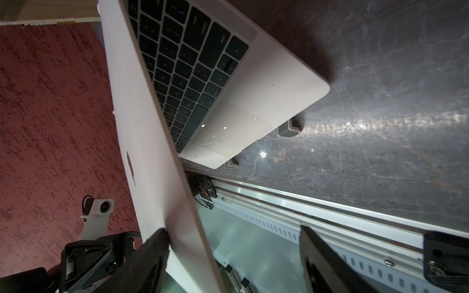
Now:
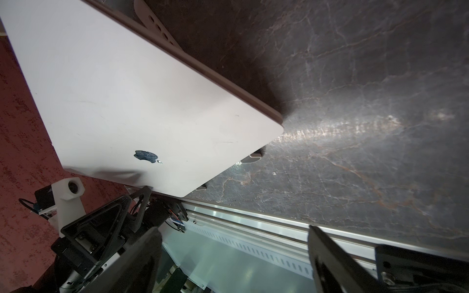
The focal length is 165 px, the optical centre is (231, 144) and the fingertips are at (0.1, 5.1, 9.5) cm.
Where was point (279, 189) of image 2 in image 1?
[315, 167]
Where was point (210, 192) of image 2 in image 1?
[241, 170]
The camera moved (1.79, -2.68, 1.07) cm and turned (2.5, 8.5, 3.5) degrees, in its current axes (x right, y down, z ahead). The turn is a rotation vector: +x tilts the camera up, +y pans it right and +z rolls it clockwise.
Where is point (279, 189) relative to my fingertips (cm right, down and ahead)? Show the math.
Match in image 1: (315, 167)
Lens distortion: small
With the camera's turn undone = (315, 167) rotated by (-2.5, -8.5, -3.5) degrees = (288, 169)
Shift in y = 169 − 189 = -20 px
Pixels from centre = 169 − 144 = 25 px
Depth = (focal length × move down − pixels from centre × move ahead) / shift = (165 × (-2.68) − 25 × 1.07) / (-20) = (-442.2 − 26.75) / (-20) = -468.95 / (-20) = 23.4 cm
Right of the camera ≈ 6.7 cm
Down from the camera ≈ 6.0 cm
From the fingertips = (right, down, depth) − fingertips = (6.7, 6.0, 23.4) − (0.1, 5.1, 9.5) = (6.6, 0.9, 13.9) cm
Between the fingers? no
